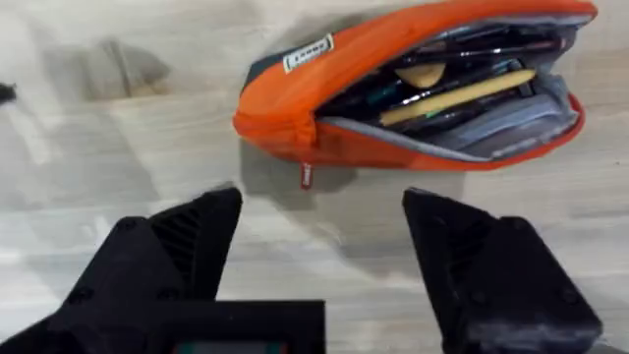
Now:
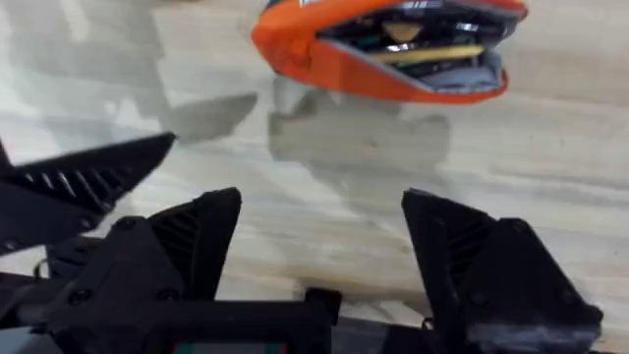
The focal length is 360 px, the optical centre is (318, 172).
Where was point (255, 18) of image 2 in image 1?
[236, 97]
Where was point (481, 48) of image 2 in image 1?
[530, 73]
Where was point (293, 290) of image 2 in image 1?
out of view
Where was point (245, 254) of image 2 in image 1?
out of view
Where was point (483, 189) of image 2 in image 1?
[566, 239]
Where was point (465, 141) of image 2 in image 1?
[530, 185]
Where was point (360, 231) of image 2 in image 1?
[418, 318]
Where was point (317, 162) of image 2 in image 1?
[348, 246]
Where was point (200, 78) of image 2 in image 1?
[187, 177]
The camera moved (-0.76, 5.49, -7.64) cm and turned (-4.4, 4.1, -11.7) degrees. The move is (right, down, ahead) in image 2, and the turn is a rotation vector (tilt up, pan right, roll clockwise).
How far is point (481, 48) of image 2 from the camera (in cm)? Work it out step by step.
Same point in image 1: (530, 73)
Lens distortion: small
Corrected for the turn = (530, 73) rotated by (4.4, -4.1, 11.7) degrees = (518, 89)
Disparity in y = 89 − 48 = 41 px
Pixels from centre = 89 − 172 = -83 px
Depth = (focal length × move down − pixels from centre × move ahead) / disparity = (360 × 5.49 − (-83) × (-7.64)) / 41 = (1976.4 − 634.12) / 41 = 1342.28 / 41 = 32.7 cm
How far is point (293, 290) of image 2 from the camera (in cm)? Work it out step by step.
Same point in image 1: out of view, so can't triangulate
Depth ≈ 46.4 cm
